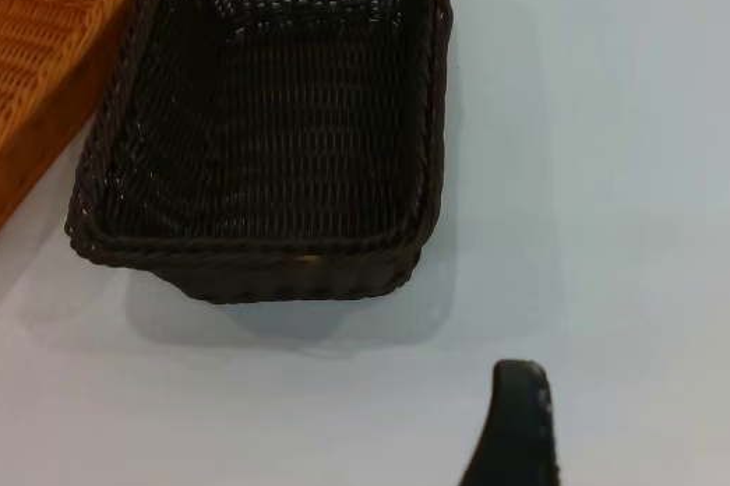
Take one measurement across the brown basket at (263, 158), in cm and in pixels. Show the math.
Physical size ≈ 21.3 cm
Opposite edges: (109, 86), (443, 113)
Size in the image = sqrt((443 - 109)^2 + (113 - 86)^2) = 335 px
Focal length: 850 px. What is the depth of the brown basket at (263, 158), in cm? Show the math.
Distance = focal length * physical size / size in the image = 850 * 21.3 / 335 = 54.0 cm
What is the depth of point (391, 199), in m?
0.576
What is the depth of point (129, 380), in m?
0.508
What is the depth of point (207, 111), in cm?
62.2
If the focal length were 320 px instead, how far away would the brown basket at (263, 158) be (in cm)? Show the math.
Distance = focal length * physical size / size in the image = 320 * 21.3 / 335 = 20.3 cm
